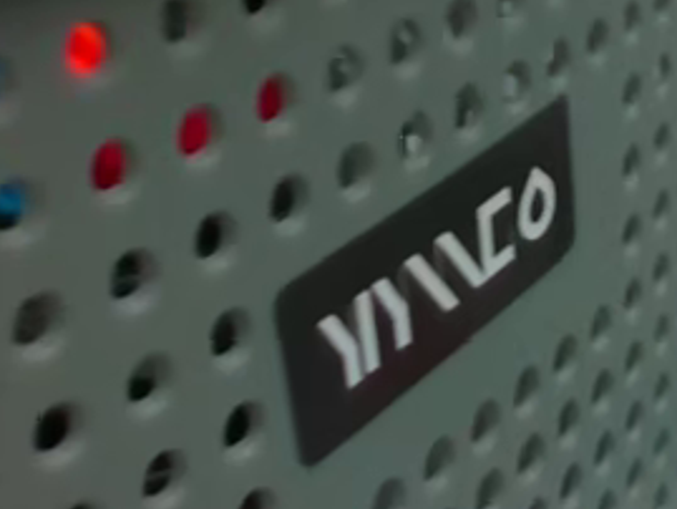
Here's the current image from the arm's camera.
Prompt: Tell me how far into the scene the point at (182, 34) sits, measured from the camera. A rough figure will do.
Response: 14 centimetres

Prompt: For the point at (54, 316) and the point at (431, 205), which is farther from the camera?
Response: the point at (431, 205)

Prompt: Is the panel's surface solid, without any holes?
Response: No, it is covered with many round holes.

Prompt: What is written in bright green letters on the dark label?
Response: The letters are whitish, not green.

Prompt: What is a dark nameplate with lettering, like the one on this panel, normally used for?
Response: It normally shows a brand or product name.

